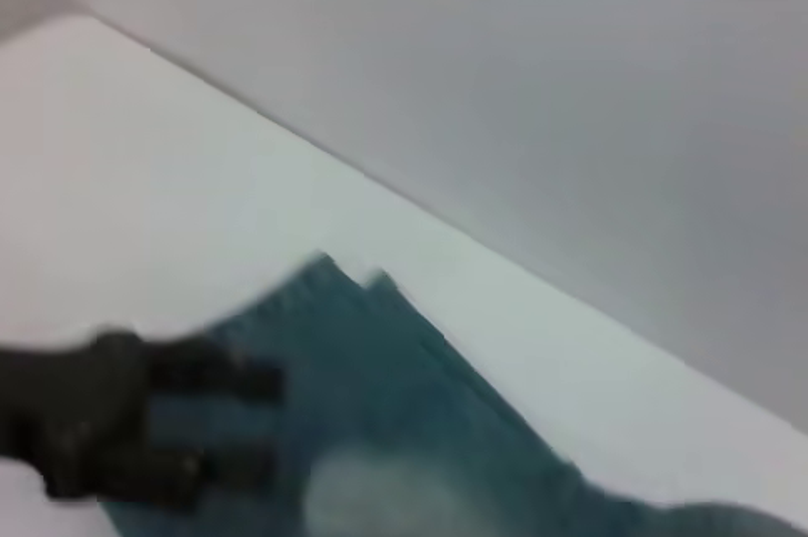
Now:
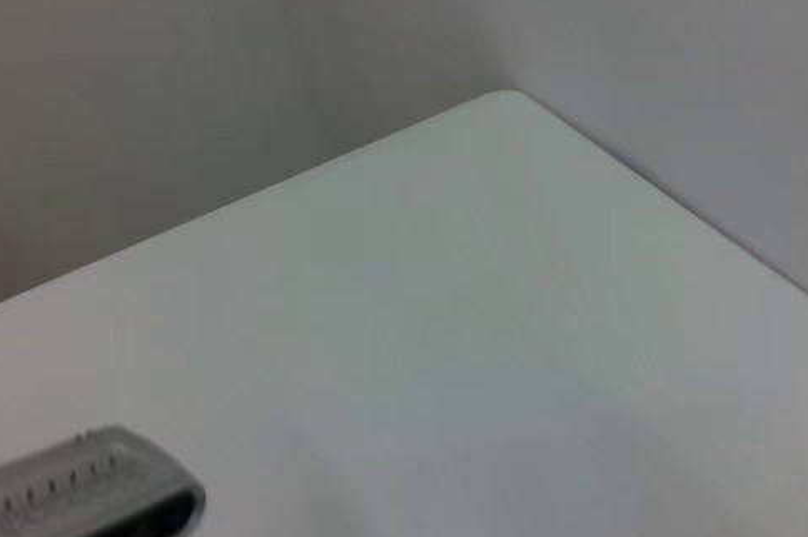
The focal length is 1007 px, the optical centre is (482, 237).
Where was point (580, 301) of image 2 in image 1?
[147, 190]
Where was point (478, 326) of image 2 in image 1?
[46, 225]
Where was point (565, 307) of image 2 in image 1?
[132, 198]
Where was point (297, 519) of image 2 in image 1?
out of view
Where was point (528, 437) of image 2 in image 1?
[100, 312]
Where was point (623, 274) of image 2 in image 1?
[187, 163]
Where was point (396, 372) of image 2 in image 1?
out of view
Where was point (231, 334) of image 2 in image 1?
out of view
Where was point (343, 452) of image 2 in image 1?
out of view
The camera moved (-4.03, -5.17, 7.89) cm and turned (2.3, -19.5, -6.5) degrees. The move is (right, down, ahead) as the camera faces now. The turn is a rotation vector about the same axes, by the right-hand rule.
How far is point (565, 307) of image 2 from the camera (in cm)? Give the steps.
Match in image 1: (132, 198)
Lens distortion: small
Corrected for the turn = (132, 198) rotated by (-2.3, 19.5, 6.5) degrees = (491, 221)
Shift in y = 221 - 307 = -86 px
Pixels from centre = 221 - 237 = -16 px
Depth = (focal length · move down - pixels from centre · move ahead) / shift = (1007 · (-5.17) - (-16) · 7.89) / (-86) = (-5206.19 - (-126.24)) / (-86) = -5079.95 / (-86) = 59.1 cm
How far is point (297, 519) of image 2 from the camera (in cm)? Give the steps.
Match in image 1: out of view, so can't triangulate
Depth ≈ 51.9 cm
